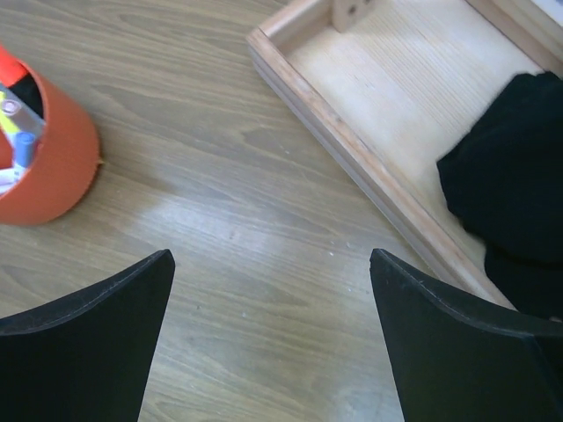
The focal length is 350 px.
Of the surface at (468, 15) and the surface at (135, 351), is the latter farther from the camera?
(a) No
(b) Yes
a
